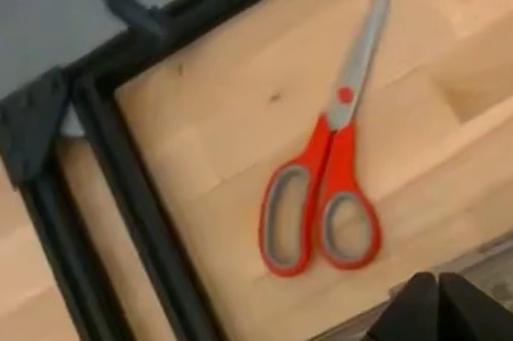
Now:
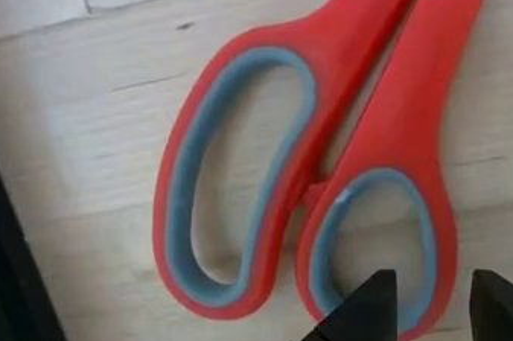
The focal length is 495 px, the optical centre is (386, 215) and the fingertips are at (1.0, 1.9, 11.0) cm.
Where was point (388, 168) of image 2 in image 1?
[341, 191]
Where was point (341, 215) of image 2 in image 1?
[330, 217]
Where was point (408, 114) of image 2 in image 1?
[342, 172]
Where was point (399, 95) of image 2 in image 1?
[337, 167]
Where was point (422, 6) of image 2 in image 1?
[335, 139]
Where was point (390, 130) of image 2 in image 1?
[337, 179]
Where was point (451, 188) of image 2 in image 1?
[366, 194]
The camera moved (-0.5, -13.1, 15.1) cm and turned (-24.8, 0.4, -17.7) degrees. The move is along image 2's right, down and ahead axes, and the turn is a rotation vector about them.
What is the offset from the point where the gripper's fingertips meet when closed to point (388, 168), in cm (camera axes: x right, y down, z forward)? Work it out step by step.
In image 1: (341, 191)
Lens distortion: small
Corrected for the turn = (341, 191) rotated by (24.8, -0.4, 17.7) degrees = (378, -56)
Shift in y = -56 - 168 = -224 px
Pixels from centre = -56 - 215 = -271 px
Depth = (focal length * move down - pixels from centre * move ahead) / shift = (495 * (-13.1) - (-271) * 15.1) / (-224) = (-6484.5 - (-4092.1)) / (-224) = -2392.4 / (-224) = 10.7 cm
Right of the camera = (x - centre x) * depth / focal length = (388 - 386) * 10.7 / 495 = 0.0 cm
Down from the camera = (y - centre y) * depth / focal length = (168 - 215) * 10.7 / 495 = -1.0 cm
From the fingertips = (right, down, depth) - fingertips = (0.0, -1.0, 10.7) - (1.0, 1.9, 11.0) = (-1.0, -2.9, -0.3) cm
Would closing now pinch that exact spot? no
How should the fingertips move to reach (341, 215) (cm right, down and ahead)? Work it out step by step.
In image 1: (330, 217)
Lens distortion: small
Corrected for the turn = (330, 217) rotated by (24.8, -0.4, 17.7) degrees = (358, -28)
Shift in y = -28 - 215 = -243 px
Pixels from centre = -28 - 215 = -243 px
Depth = (focal length * move down - pixels from centre * move ahead) / shift = (495 * (-13.1) - (-243) * 15.1) / (-243) = (-6484.5 - (-3669.3)) / (-243) = -2815.2 / (-243) = 11.6 cm
Right of the camera = (x - centre x) * depth / focal length = (341 - 386) * 11.6 / 495 = -1.1 cm
Down from the camera = (y - centre y) * depth / focal length = (215 - 215) * 11.6 / 495 = 0.0 cm
From the fingertips = (right, down, depth) - fingertips = (-1.1, 0.0, 11.6) - (1.0, 1.9, 11.0) = (-2.1, -1.9, 0.6) cm
Would closing now pinch that exact spot? maybe
